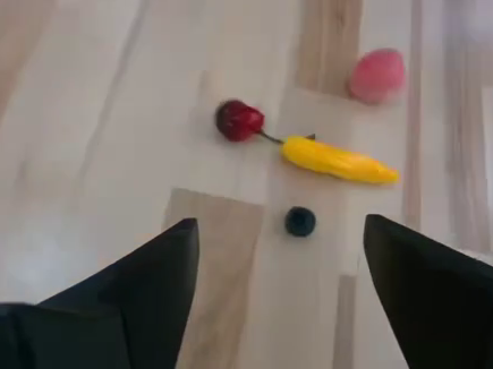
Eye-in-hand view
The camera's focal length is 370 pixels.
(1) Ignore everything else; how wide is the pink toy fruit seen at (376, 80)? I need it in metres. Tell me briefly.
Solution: 0.029 m
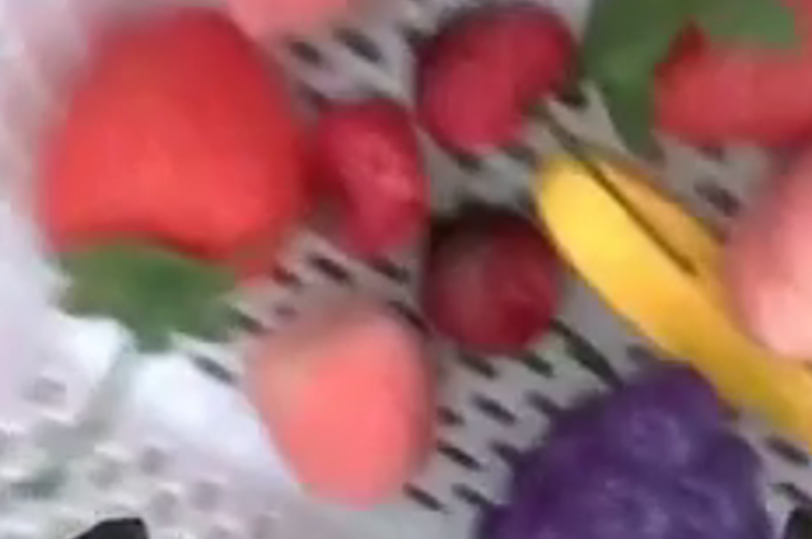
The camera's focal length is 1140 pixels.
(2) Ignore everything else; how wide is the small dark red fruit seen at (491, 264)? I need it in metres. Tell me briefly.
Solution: 0.020 m
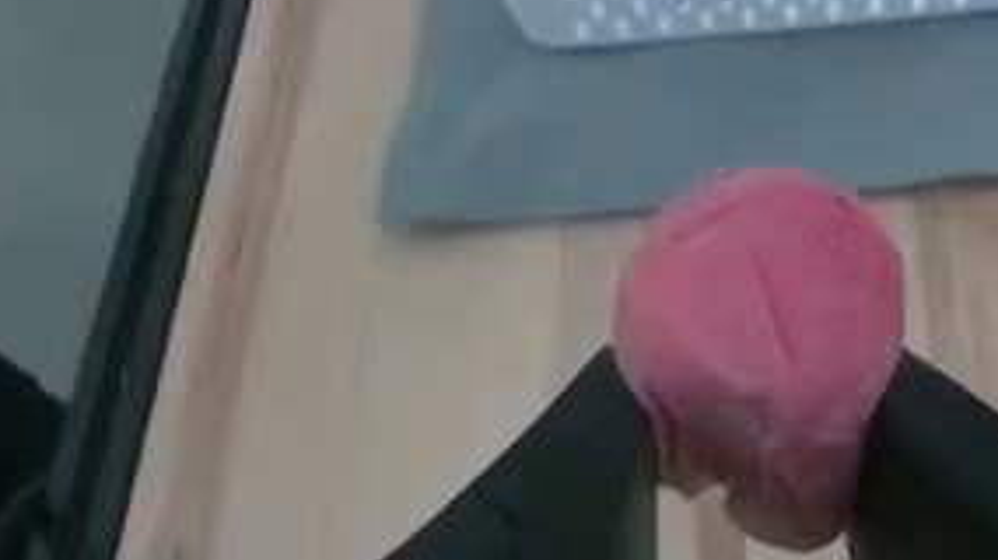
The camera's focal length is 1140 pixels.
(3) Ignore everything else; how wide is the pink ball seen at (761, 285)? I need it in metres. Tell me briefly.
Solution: 0.023 m
